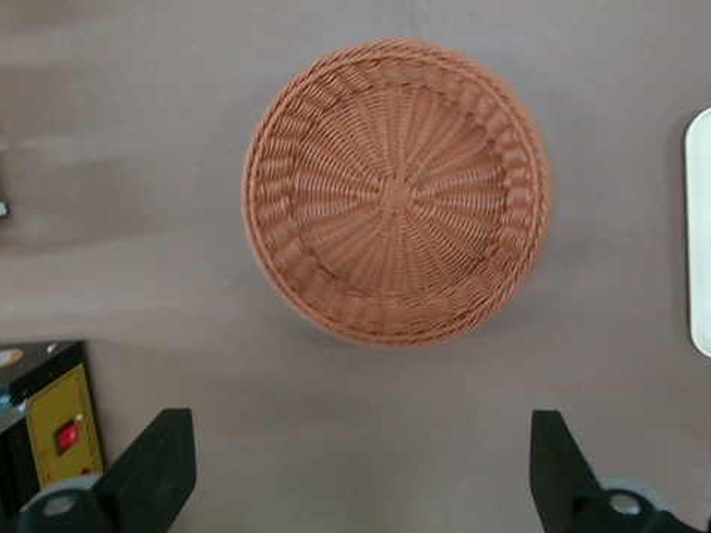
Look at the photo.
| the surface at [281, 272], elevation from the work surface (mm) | 46 |
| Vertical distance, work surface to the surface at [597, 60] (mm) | 0 |
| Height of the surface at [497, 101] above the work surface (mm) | 56 |
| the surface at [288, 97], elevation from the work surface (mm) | 58 |
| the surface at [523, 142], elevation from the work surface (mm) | 57 |
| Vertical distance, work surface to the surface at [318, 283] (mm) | 23 |
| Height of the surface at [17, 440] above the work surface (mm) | 122 |
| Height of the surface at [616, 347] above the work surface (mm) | 0 |
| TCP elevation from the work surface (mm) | 446 |
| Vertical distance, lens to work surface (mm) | 597 |
